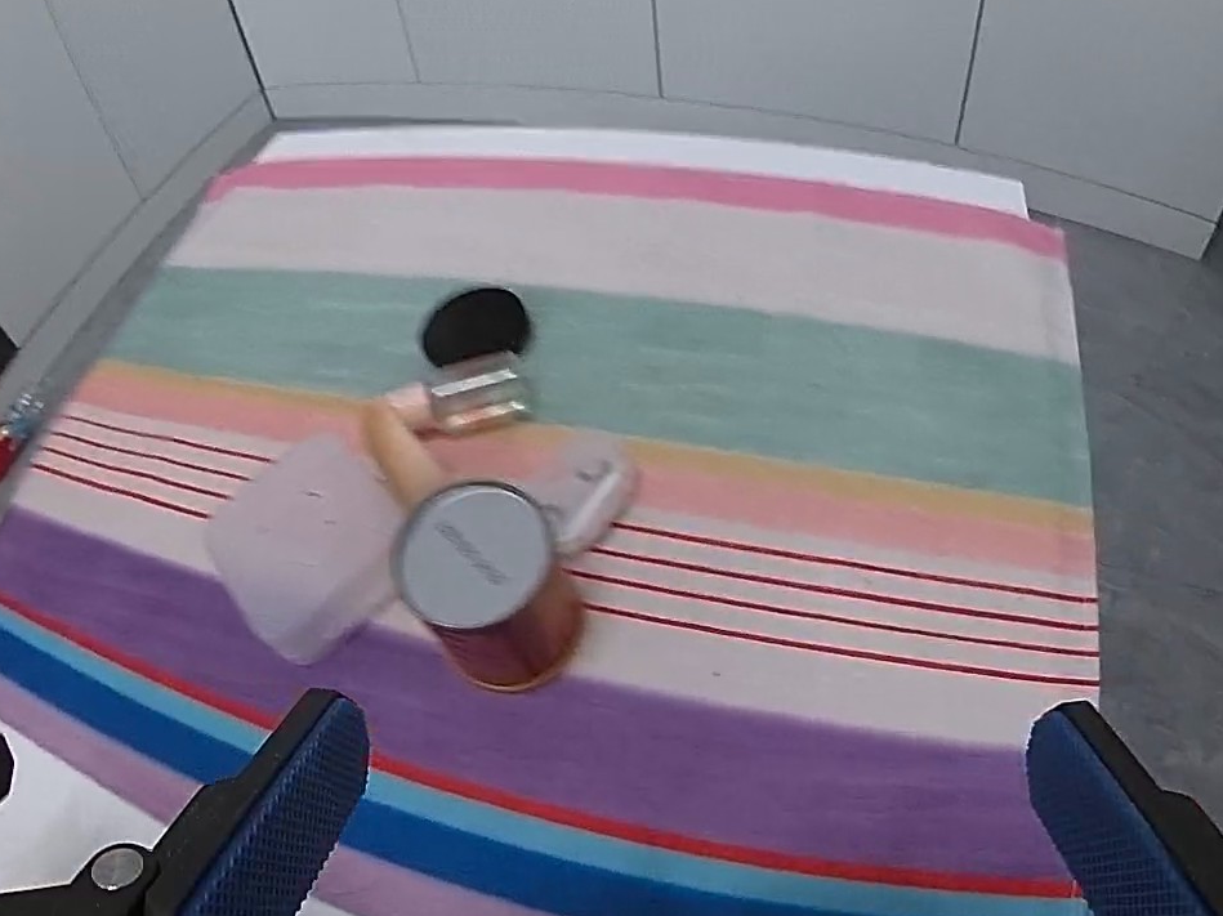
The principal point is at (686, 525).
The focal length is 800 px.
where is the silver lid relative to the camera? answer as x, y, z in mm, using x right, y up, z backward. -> [-71, -28, -250]
